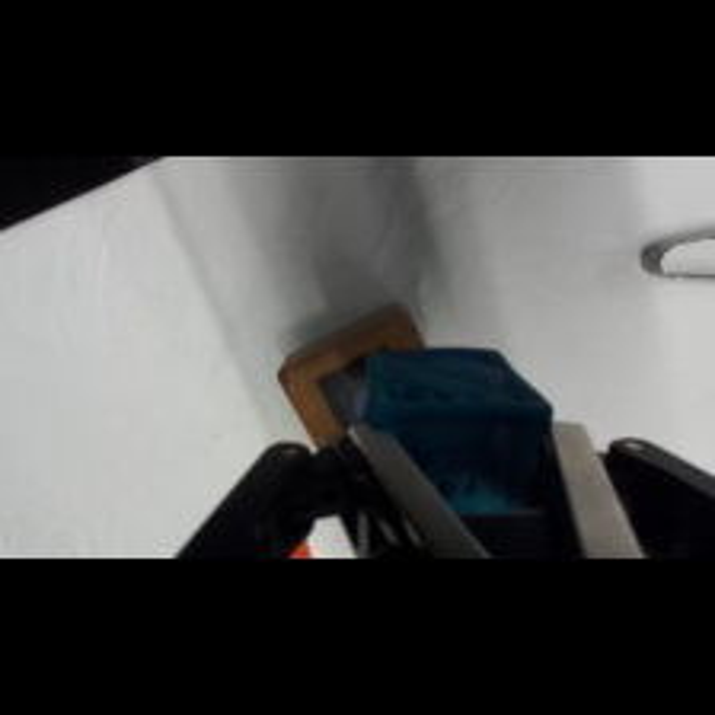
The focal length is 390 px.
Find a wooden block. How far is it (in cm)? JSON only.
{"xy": [394, 330], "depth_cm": 22.3}
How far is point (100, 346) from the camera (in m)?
0.267
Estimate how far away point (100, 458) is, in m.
0.288
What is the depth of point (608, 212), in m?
0.239
